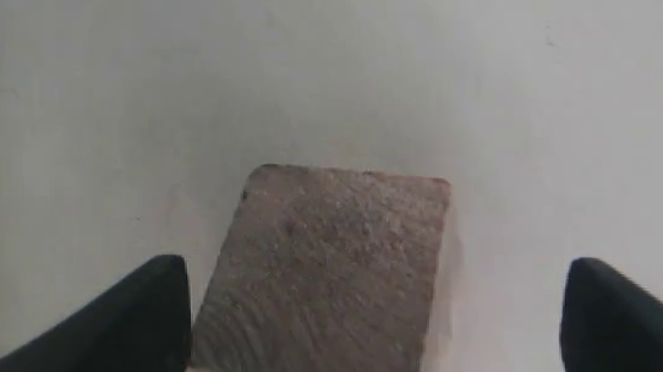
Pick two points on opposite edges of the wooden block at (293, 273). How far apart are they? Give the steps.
True span ≈ 4.3 cm
Endpoints: (218, 259), (430, 300)
Span in the image = √((430 - 218)² + (300 - 259)²) = 216 px
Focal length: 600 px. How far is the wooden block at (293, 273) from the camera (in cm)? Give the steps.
Distance = focal length × true span / span in the image = 600 × 4.3 / 216 = 11.9 cm
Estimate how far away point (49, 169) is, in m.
0.21
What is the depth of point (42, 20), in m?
0.24
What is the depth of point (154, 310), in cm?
10.1
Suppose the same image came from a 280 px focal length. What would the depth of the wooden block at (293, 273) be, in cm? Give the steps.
Distance = focal length × true span / span in the image = 280 × 4.3 / 216 = 5.6 cm
